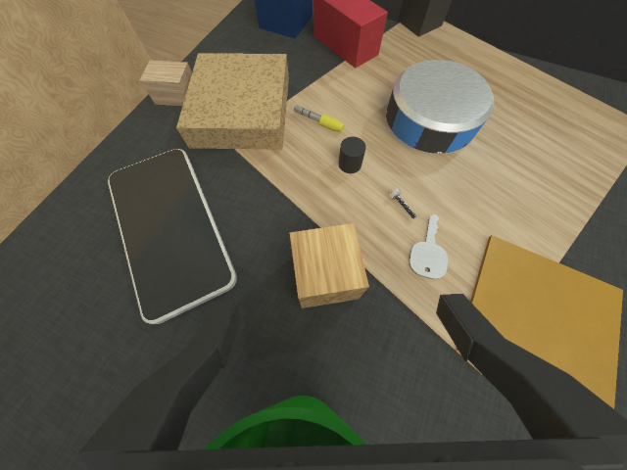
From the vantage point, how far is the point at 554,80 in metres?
0.28

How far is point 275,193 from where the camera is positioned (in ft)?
0.77

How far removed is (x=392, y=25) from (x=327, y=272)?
0.33 meters

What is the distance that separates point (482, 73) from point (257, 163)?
25.8 centimetres

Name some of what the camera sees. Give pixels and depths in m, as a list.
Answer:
- phone (168, 236): 0.209 m
- tile (553, 313): 0.186 m
- cap (352, 155): 0.217 m
- can (438, 106): 0.221 m
- key (429, 255): 0.204 m
- plug (320, 119): 0.251 m

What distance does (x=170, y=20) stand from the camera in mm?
1412

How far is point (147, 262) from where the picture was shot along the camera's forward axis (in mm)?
201

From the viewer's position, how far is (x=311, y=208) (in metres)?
0.22

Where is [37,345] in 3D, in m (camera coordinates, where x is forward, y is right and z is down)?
(0.187, -0.192, 0.077)

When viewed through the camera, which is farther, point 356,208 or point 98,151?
point 98,151

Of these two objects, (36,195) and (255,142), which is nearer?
(255,142)

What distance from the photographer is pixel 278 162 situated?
0.24 m

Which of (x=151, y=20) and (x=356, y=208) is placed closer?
(x=356, y=208)

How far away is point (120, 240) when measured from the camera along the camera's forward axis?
0.712 ft

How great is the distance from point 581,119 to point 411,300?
0.834 ft

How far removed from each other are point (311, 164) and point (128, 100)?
59.4 centimetres

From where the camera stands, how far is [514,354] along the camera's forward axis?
8.7 centimetres

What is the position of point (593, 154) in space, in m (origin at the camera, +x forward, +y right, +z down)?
(0.244, 0.254, -0.073)
